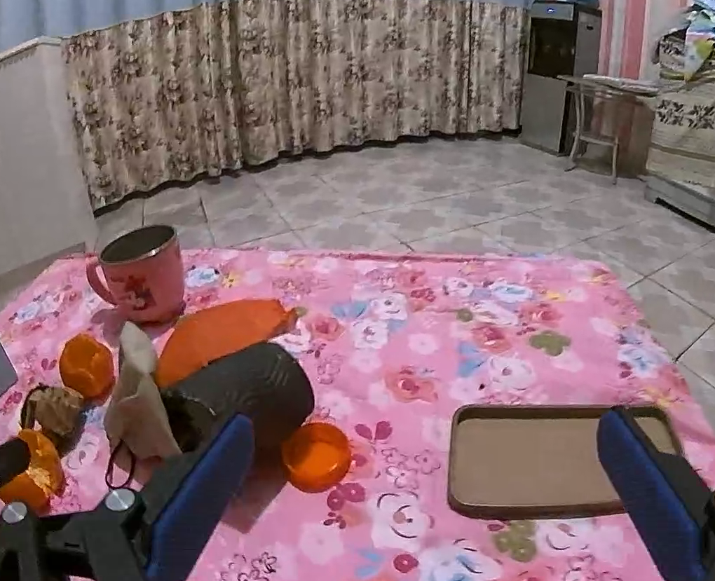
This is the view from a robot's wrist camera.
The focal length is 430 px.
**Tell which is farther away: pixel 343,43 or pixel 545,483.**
Pixel 343,43.

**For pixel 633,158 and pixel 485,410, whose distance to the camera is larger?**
Pixel 633,158.

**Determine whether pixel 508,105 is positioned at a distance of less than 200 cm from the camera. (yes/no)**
No.

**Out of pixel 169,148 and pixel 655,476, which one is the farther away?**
Pixel 169,148.

